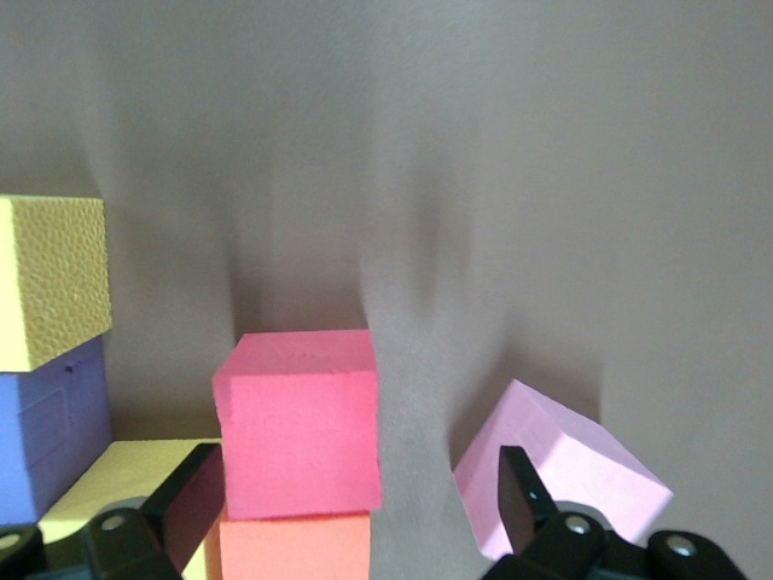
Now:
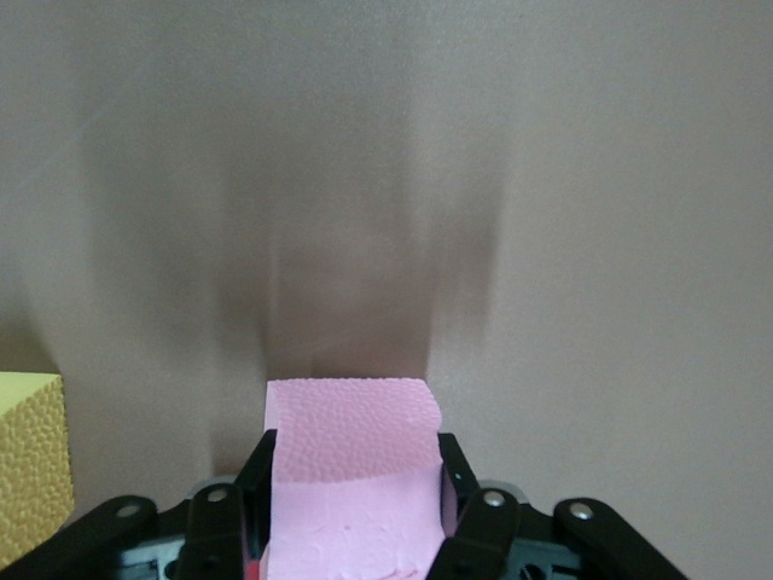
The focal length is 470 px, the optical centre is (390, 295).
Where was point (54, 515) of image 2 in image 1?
[93, 312]
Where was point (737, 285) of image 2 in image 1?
[654, 109]
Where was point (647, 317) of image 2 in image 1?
[582, 137]
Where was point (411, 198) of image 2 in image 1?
[380, 35]
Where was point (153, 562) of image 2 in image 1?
on the gripper
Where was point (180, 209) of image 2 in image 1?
[196, 47]
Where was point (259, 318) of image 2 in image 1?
[261, 140]
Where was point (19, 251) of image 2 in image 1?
[67, 85]
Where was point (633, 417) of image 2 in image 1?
[580, 230]
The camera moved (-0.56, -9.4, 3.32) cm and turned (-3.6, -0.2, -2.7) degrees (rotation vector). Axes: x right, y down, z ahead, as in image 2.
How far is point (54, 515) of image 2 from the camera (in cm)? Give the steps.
Same point in image 1: (93, 312)
Lens distortion: small
Without the rotation = (93, 312) rotated by (3.6, 0.2, 2.7) degrees = (95, 269)
Parallax in y = 269 - 515 = -246 px
Pixels from centre = 269 - 295 = -26 px
Depth = (focal length * move down - pixels from centre * move ahead) / parallax = (470 * (-9.4) - (-26) * 3.32) / (-246) = (-4418 - (-86.32)) / (-246) = -4331.68 / (-246) = 17.6 cm
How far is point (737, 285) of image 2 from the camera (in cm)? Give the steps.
Same point in image 1: (654, 109)
Lens distortion: small
Without the rotation = (654, 109) rotated by (3.6, 0.2, 2.7) degrees = (673, 87)
Parallax in y = 87 - 285 = -198 px
Pixels from centre = 87 - 295 = -208 px
Depth = (focal length * move down - pixels from centre * move ahead) / parallax = (470 * (-9.4) - (-208) * 3.32) / (-198) = (-4418 - (-690.56)) / (-198) = -3727.44 / (-198) = 18.8 cm
